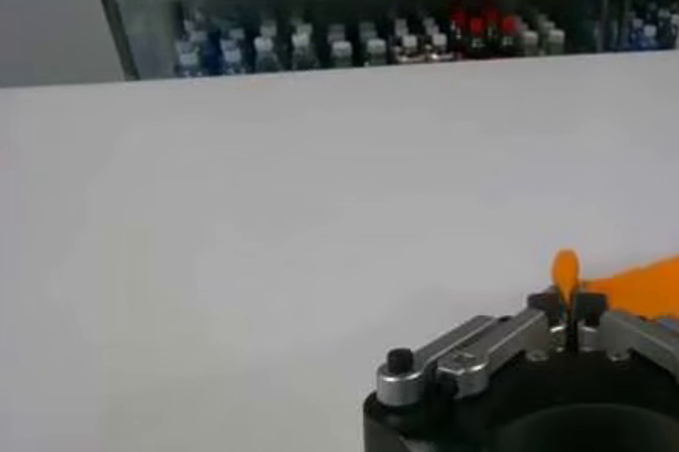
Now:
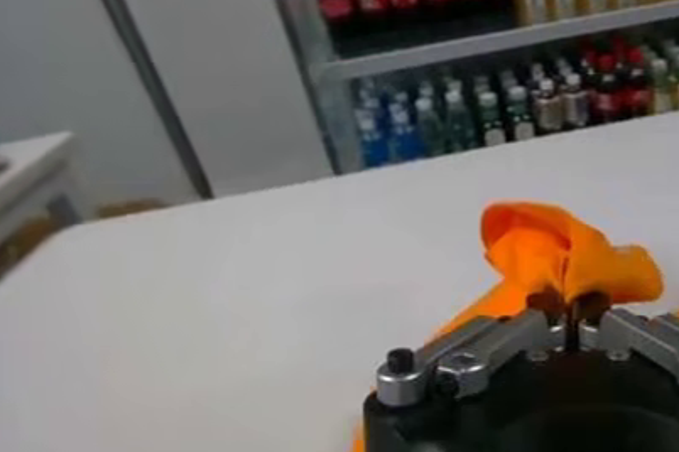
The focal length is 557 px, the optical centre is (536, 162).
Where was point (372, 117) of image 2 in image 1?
[197, 52]
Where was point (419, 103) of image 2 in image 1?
[258, 43]
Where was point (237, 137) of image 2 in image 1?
[5, 63]
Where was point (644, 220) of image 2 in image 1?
[513, 157]
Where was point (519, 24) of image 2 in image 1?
out of view
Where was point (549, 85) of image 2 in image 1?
[413, 42]
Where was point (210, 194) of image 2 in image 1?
out of view
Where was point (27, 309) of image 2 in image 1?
out of view
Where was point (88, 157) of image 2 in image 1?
out of view
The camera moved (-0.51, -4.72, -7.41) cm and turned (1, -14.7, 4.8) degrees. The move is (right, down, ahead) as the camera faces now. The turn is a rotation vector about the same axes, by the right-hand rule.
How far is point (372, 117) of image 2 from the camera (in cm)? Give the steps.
Match in image 1: (197, 52)
Lens distortion: small
With the camera's turn undone = (197, 52) rotated by (-1, 14.7, -4.8) degrees = (364, 94)
Parallax in y = 94 - 117 = -23 px
Pixels from centre = 94 - 162 = -68 px
Depth = (focal length * move down - pixels from centre * move ahead) / parallax = (557 * (-4.72) - (-68) * (-7.41)) / (-23) = (-2629.04 - 503.88) / (-23) = -3132.92 / (-23) = 136.2 cm
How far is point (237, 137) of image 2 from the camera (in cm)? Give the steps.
Match in image 1: (5, 63)
Lens distortion: too large to triangulate
Estimated depth: about 182.0 cm
